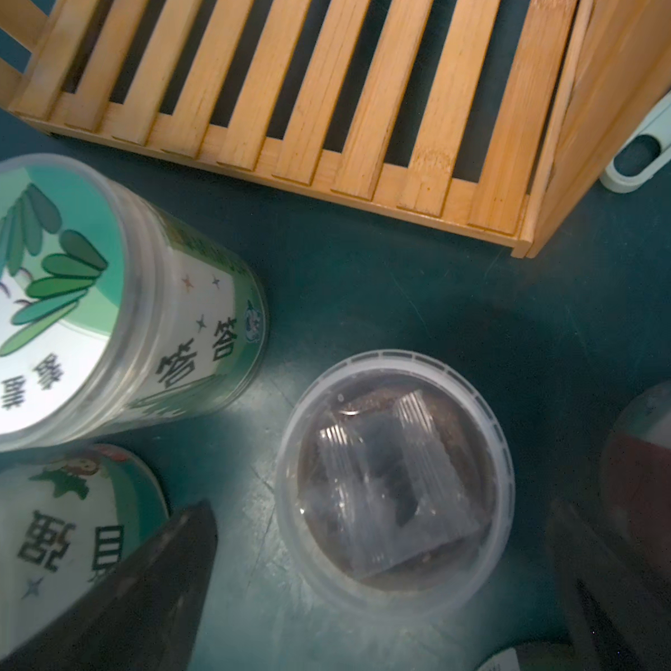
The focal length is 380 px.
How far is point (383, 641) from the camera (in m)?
0.161
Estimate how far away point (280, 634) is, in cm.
16.7
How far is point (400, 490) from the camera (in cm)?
11.1
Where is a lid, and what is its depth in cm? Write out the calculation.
Position in the image: (396, 471)
Edge pixels: (278, 462), (512, 509)
Apparent size = sqrt((512 - 278)^2 + (509 - 462)^2) = 239 px
True size: about 7.0 cm
Distance from the camera = focal length * true size / apparent size = 380 * 7.0 / 239 = 11.1 cm
